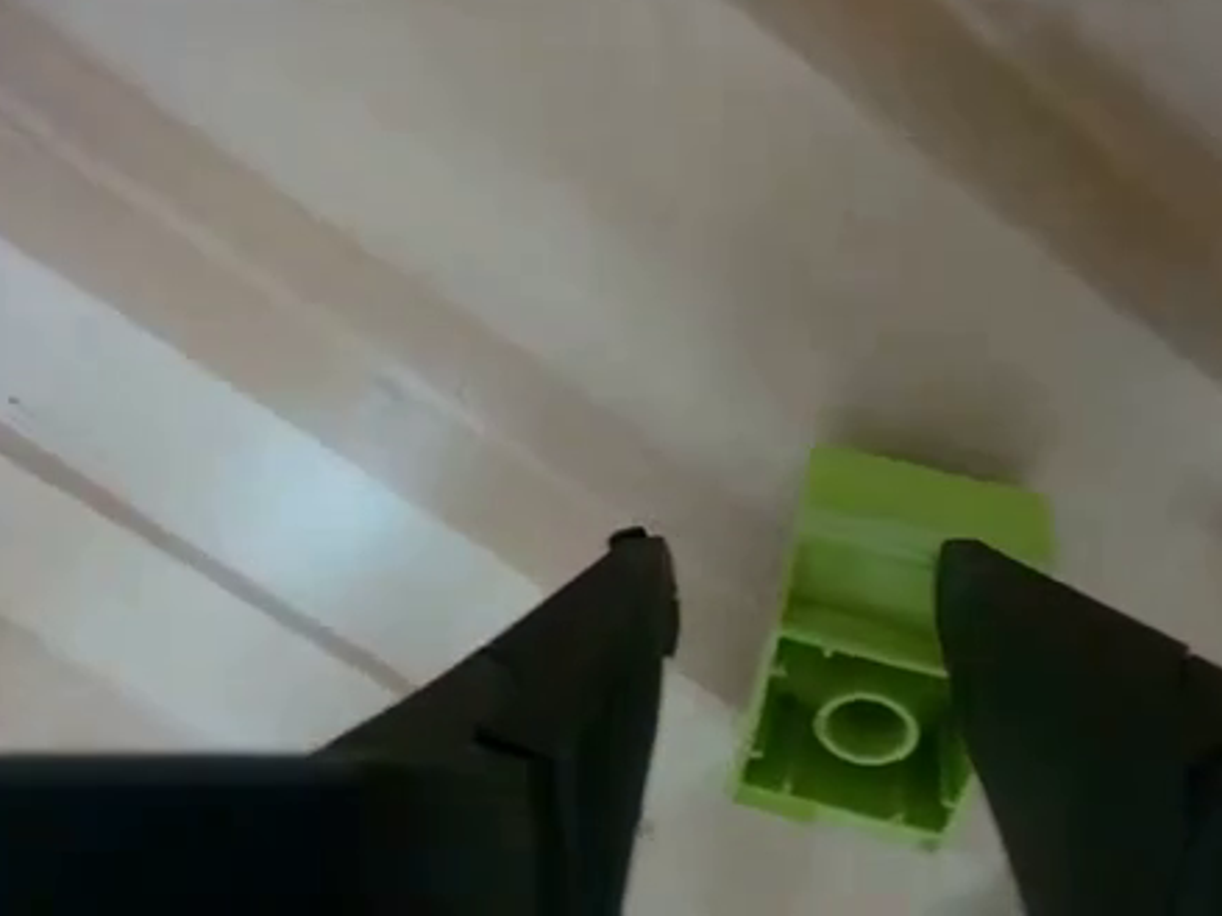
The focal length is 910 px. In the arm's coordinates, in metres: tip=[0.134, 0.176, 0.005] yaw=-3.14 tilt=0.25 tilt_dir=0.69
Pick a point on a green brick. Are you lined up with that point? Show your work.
Green brick: pixel (883, 644)
Where the gripper would land: (813, 548)
Offset right in the picture ≈ 0.010 m
Offset up in the picture ≈ -0.010 m
Picture right, in the arm's axes = (cos(yaw), sin(yaw)) = (cos(-3.14), sin(-3.14)) = (-1.000, -0.002)
Picture up, in the arm's axes = (-sin(yaw), cos(yaw)) = (0.002, -1.000)
Move = offset right * picture right + offset up * picture up = 0.010 * (-1.000, -0.002) + (-0.010) * (0.002, -1.000) = (-0.010, 0.010) m
Goal = tip + move = (0.134, 0.176) + (-0.010, 0.010) = (0.124, 0.186) m
Distance to move = sqrt((-0.010)^2 + 0.010^2) = 0.014 m
Lined up (within 0.02 m)? 0.014 < 0.02, so yes
